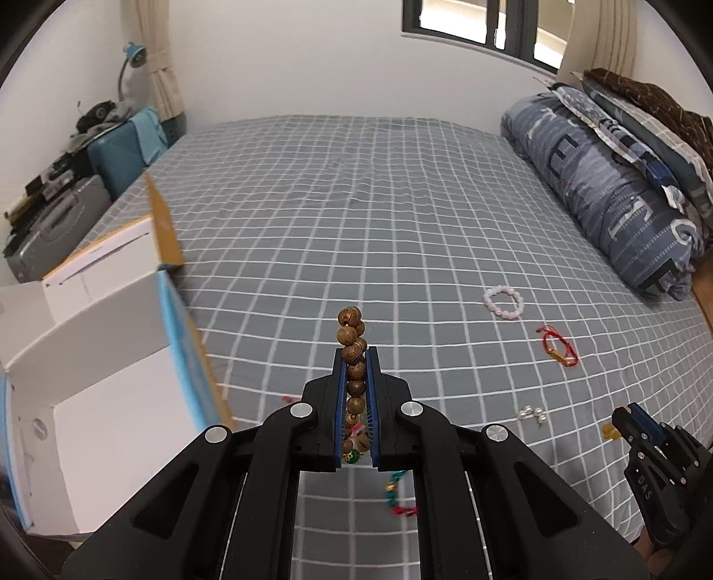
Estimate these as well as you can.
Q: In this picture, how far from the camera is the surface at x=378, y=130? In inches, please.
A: Depth: 33.6 in.
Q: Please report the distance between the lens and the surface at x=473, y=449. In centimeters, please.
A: I'd say 6.3 cm.
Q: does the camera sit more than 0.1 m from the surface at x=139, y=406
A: yep
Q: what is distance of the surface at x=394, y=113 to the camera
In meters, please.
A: I'd estimate 0.907 m.
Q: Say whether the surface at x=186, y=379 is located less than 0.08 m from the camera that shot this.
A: nope
